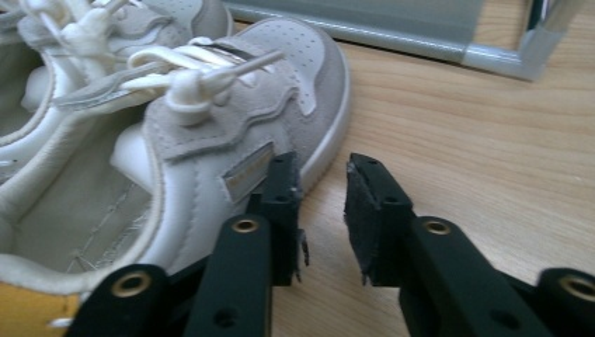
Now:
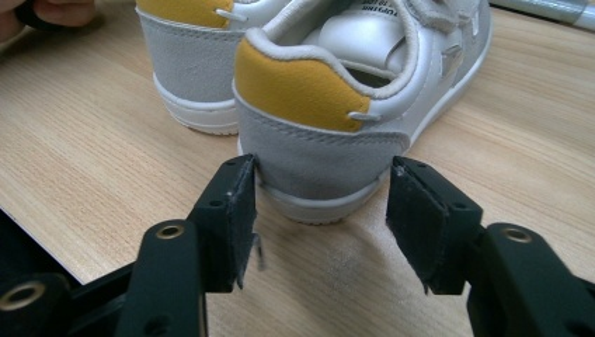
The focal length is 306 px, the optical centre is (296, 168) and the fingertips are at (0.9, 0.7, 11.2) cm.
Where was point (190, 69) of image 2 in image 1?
out of view
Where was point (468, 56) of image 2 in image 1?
[301, 141]
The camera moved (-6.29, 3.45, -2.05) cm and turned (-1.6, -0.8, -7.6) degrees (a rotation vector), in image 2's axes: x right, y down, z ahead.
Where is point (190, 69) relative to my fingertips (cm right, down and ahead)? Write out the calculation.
Same point in image 1: out of view, so can't triangulate
Estimated depth ≈ 12.5 cm
Right of the camera = (x - centre x) · depth / focal length = (190 - 296) · 12.5 / 306 = -4.3 cm
Down from the camera = (y - centre y) · depth / focal length = (69 - 168) · 12.5 / 306 = -4.0 cm
From the fingertips = (right, down, depth) - fingertips = (-4.3, -4.0, 12.5) - (0.9, 0.7, 11.2) = (-5.2, -4.7, 1.3) cm
If I closed now, would that point be between the fingertips? no
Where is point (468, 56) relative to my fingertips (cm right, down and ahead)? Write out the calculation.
Same point in image 1: (301, 141)
Lens distortion: small
Corrected for the turn = (301, 141) rotated by (1.6, 0.8, 7.6) degrees = (309, 134)
Shift in x = 309 - 468 = -159 px
Pixels from centre = 309 - 296 = 13 px
Depth = (focal length · move right - pixels from centre · move ahead) / shift = (306 · (-6.29) - 13 · (-2.05)) / (-159) = (-1924.74 - (-26.65)) / (-159) = -1898.09 / (-159) = 11.9 cm
Right of the camera = (x - centre x) · depth / focal length = (468 - 296) · 11.9 / 306 = 6.7 cm
Down from the camera = (y - centre y) · depth / focal length = (56 - 168) · 11.9 / 306 = -4.4 cm
From the fingertips = (right, down, depth) - fingertips = (6.7, -4.4, 11.9) - (0.9, 0.7, 11.2) = (5.8, -5.1, 0.7) cm
If I closed now, would that point be between the fingertips? no
